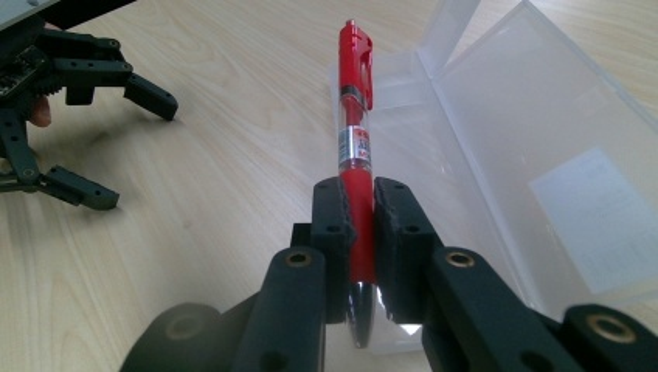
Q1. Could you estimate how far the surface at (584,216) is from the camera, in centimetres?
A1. It's about 13.9 centimetres away.

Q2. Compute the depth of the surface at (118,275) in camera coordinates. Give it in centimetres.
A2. Depth: 19.7 centimetres.

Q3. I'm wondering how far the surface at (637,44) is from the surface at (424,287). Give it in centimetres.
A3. About 32.1 centimetres, straight-line.

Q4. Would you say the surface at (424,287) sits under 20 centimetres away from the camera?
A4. Yes.

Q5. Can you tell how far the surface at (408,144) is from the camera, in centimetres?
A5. That's 22.9 centimetres.

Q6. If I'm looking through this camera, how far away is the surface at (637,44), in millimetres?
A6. 265 millimetres from the camera.

